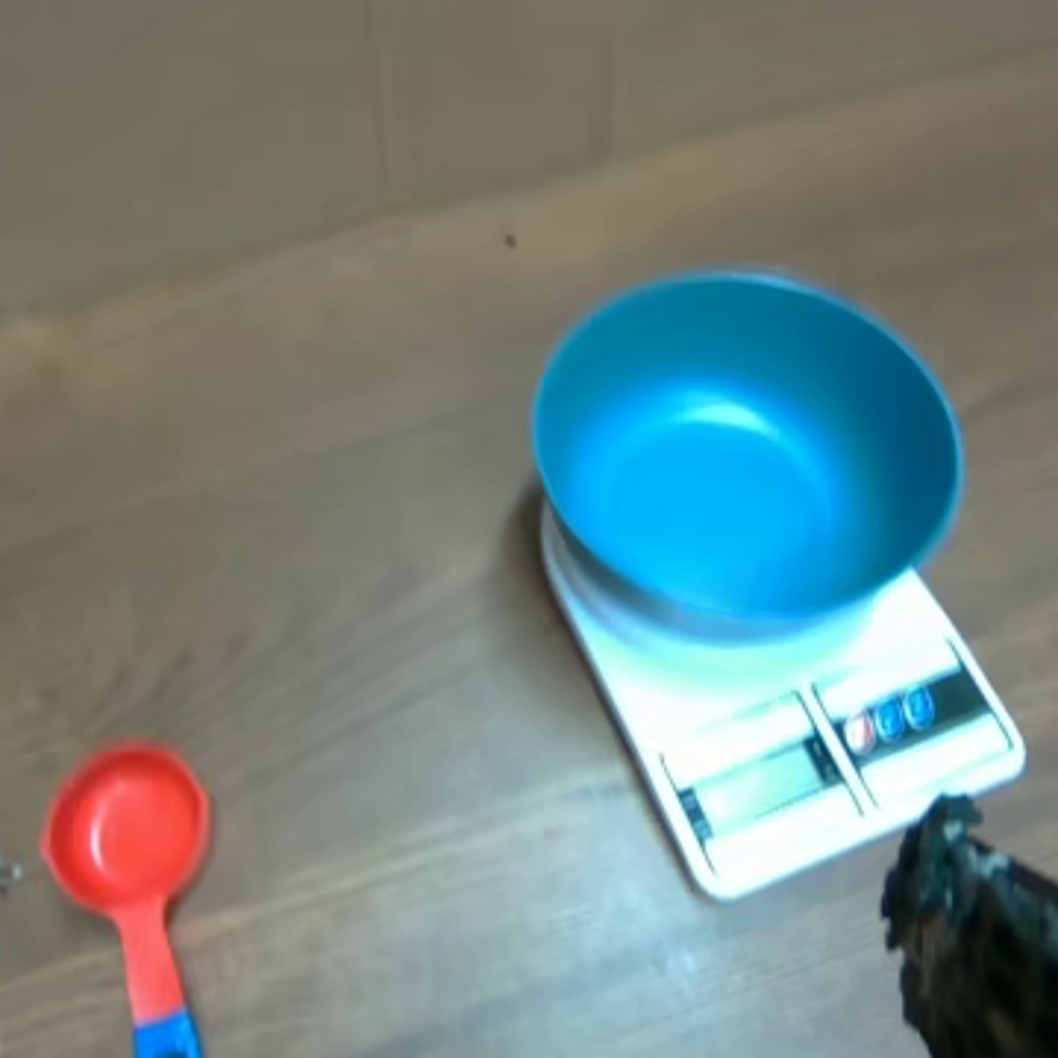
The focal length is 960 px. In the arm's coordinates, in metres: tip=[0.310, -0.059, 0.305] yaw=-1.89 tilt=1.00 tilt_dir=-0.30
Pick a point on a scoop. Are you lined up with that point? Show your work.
Scoop: pixel (127, 824)
Where the gripper would land, going straight down: (471, 1045)
Error right in the picture: about -0.145 m
Error up in the picture: about 0.081 m
Picture right, in the arm's axes = (cos(yaw), sin(yaw)) = (cos(-1.89), sin(-1.89)) = (-0.314, -0.949)
Picture up, in the arm's axes = (-sin(yaw), cos(yaw)) = (0.949, -0.314)
Move = error right * picture right + error up * picture up = -0.145 * (-0.314, -0.949) + 0.081 * (0.949, -0.314) = (0.122, 0.112) m
New position = tip + move = (0.310, -0.059) + (0.122, 0.112) = (0.432, 0.053) m
Distance to move = sqrt(0.122^2 + 0.112^2) = 0.166 m
Lined up (within 0.02 m)? 0.166 >= 0.02, so no
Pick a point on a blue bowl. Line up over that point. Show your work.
Blue bowl: pixel (747, 427)
Where the gripper would land, going straight down: (471, 1045)
Error right in the picture: about 0.131 m
Error up in the picture: about 0.258 m
Picture right, in the arm's axes = (cos(yaw), sin(yaw)) = (cos(-1.89), sin(-1.89)) = (-0.314, -0.949)
Picture up, in the arm's axes = (-sin(yaw), cos(yaw)) = (0.949, -0.314)
Move = error right * picture right + error up * picture up = 0.131 * (-0.314, -0.949) + 0.258 * (0.949, -0.314) = (0.204, -0.205) m
New position = tip + move = (0.310, -0.059) + (0.204, -0.205) = (0.514, -0.264) m
Distance to move = sqrt(0.204^2 + (-0.205)^2) = 0.289 m
Lined up to begin with (within 0.02 m)? 0.289 >= 0.02, so no
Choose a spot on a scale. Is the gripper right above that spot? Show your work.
Scale: pixel (806, 733)
Where the gripper would land, going straight down: (471, 1045)
Error right in the picture: about 0.140 m
Error up in the picture: about 0.116 m
Picture right, in the arm's axes = (cos(yaw), sin(yaw)) = (cos(-1.89), sin(-1.89)) = (-0.314, -0.949)
Picture up, in the arm's axes = (-sin(yaw), cos(yaw)) = (0.949, -0.314)
Move = error right * picture right + error up * picture up = 0.140 * (-0.314, -0.949) + 0.116 * (0.949, -0.314) = (0.066, -0.169) m
New position = tip + move = (0.310, -0.059) + (0.066, -0.169) = (0.376, -0.228) m
Distance to move = sqrt(0.066^2 + (-0.169)^2) = 0.181 m
Lined up (within 0.02 m)? 0.181 >= 0.02, so no
